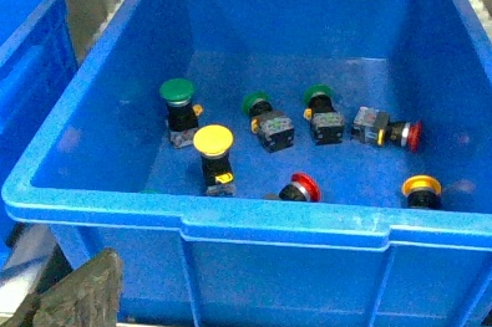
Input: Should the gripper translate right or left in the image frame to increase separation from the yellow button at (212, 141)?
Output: Right
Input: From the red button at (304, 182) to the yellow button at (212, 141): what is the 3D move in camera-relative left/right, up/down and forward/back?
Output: Left 9.4 centimetres / up 4.2 centimetres / forward 0.9 centimetres
